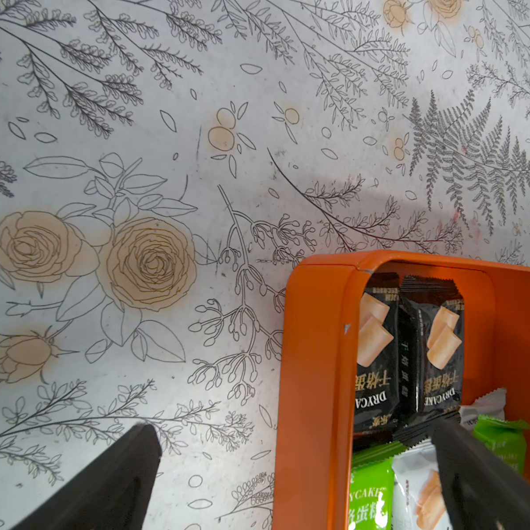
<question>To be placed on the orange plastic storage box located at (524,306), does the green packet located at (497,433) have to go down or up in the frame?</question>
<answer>up</answer>
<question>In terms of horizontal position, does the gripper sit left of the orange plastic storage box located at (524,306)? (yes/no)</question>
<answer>Yes</answer>
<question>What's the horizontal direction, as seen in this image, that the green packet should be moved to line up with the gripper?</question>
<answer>left</answer>
